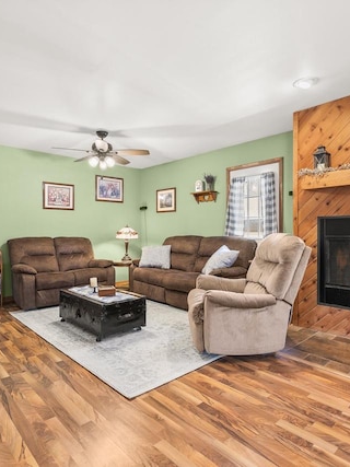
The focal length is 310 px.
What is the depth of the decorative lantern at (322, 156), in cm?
337.1
